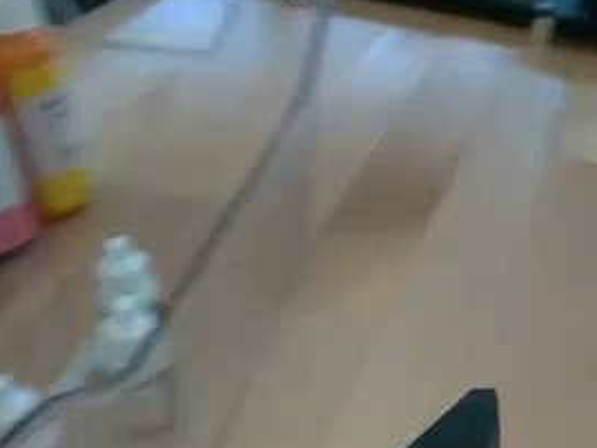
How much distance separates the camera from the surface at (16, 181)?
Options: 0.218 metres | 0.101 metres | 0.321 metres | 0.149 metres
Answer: 0.321 metres
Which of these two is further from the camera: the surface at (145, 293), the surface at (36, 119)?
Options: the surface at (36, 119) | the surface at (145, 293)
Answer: the surface at (36, 119)
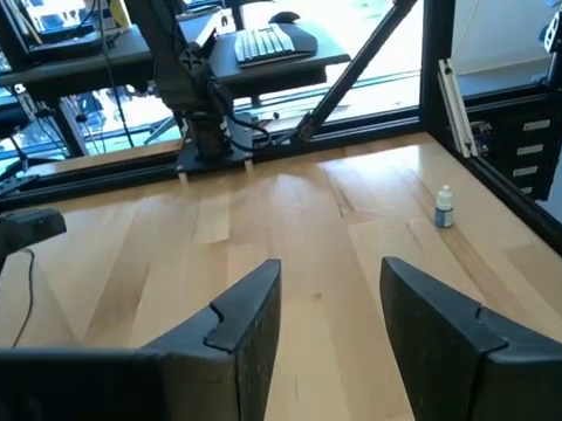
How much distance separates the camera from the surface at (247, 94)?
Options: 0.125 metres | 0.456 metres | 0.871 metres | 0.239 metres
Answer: 0.871 metres
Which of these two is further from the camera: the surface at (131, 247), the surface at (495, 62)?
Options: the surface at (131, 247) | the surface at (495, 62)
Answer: the surface at (495, 62)
